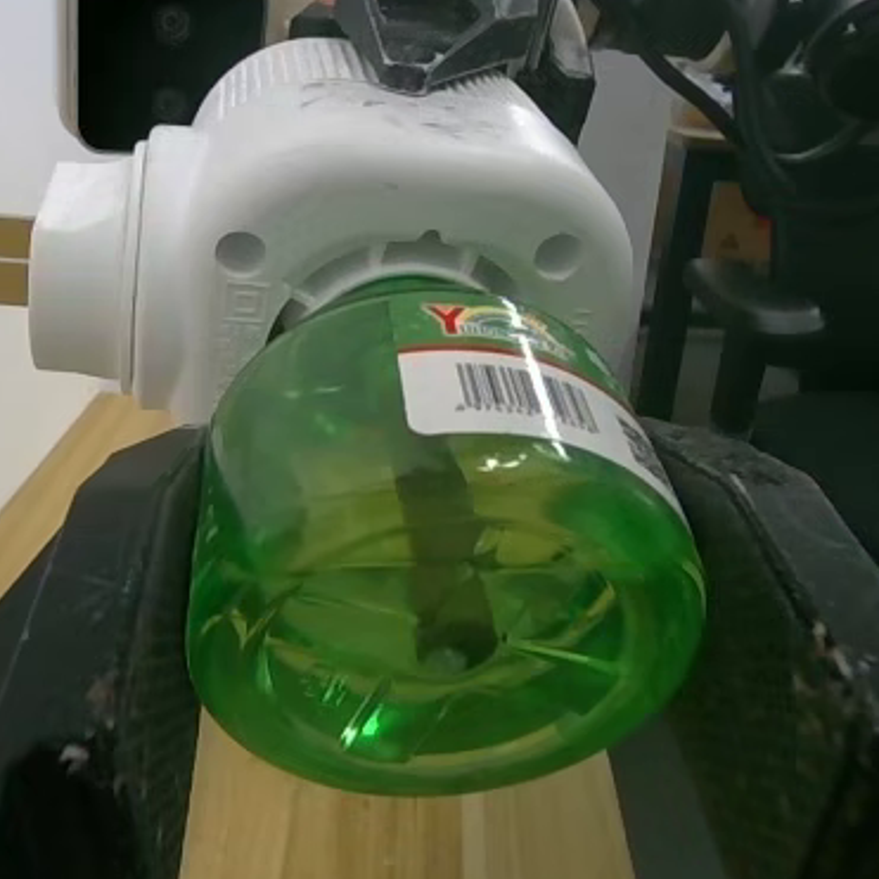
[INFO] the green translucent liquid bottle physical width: 3.9 centimeters
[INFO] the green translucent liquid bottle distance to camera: 7.3 centimeters
